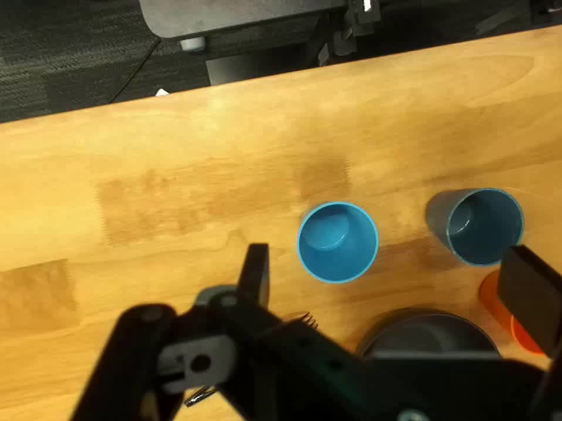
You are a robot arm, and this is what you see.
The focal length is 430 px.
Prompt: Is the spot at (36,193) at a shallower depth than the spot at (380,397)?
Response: no

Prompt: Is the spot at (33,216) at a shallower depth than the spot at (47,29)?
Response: yes

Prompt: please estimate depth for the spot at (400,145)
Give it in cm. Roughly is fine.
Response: Close to 47 cm.

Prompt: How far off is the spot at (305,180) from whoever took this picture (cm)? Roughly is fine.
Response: 47 cm.

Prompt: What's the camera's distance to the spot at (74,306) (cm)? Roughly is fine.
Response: It's 48 cm away.

